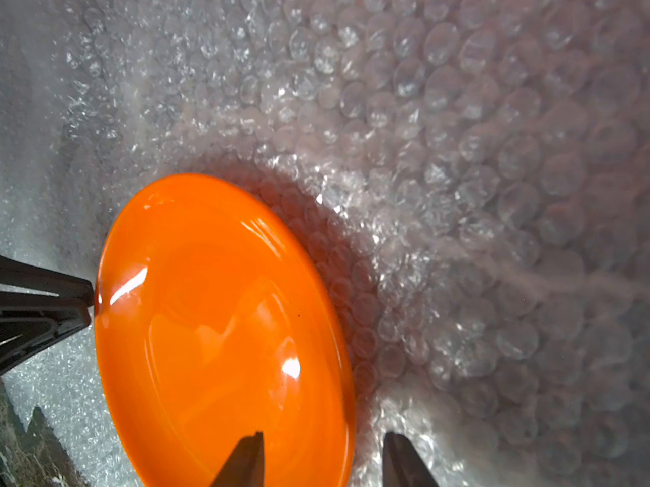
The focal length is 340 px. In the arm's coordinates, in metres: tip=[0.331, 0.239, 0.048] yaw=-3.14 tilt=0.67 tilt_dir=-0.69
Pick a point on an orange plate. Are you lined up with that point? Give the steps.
Orange plate: pixel (222, 358)
Where the gripper would land if lowered straight down: (347, 426)
Offset right in the picture ≈ -0.062 m
Offset up in the picture ≈ 0.008 m
Picture right, in the arm's axes = (cos(yaw), sin(yaw)) = (cos(-3.14), sin(-3.14)) = (-1.000, -0.002)
Picture up, in the arm's axes = (-sin(yaw), cos(yaw)) = (0.002, -1.000)
Move = offset right × picture right + offset up × picture up = -0.062 × (-1.000, -0.002) + 0.008 × (0.002, -1.000) = (0.062, -0.008) m
Goal = tip + move = (0.331, 0.239) + (0.062, -0.008) = (0.393, 0.231) m
Distance to move = √(0.062² + (-0.008)²) = 0.063 m
Lined up (within 0.02 m)? 0.063 ≥ 0.02, so no
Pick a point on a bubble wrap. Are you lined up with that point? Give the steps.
Bubble wrap: pixel (516, 133)
Where the gripper would land if lowered straight down: (347, 426)
Offset right in the picture ≈ 0.044 m
Offset up in the picture ≈ 0.083 m
Picture right, in the arm's axes = (cos(yaw), sin(yaw)) = (cos(-3.14), sin(-3.14)) = (-1.000, -0.002)
Picture up, in the arm's axes = (-sin(yaw), cos(yaw)) = (0.002, -1.000)
Move = offset right × picture right + offset up × picture up = 0.044 × (-1.000, -0.002) + 0.083 × (0.002, -1.000) = (-0.044, -0.083) m
Goal = tip + move = (0.331, 0.239) + (-0.044, -0.083) = (0.287, 0.156) m
Distance to move = √((-0.044)² + (-0.083)²) = 0.094 m
Lined up (within 0.02 m)? 0.094 ≥ 0.02, so no
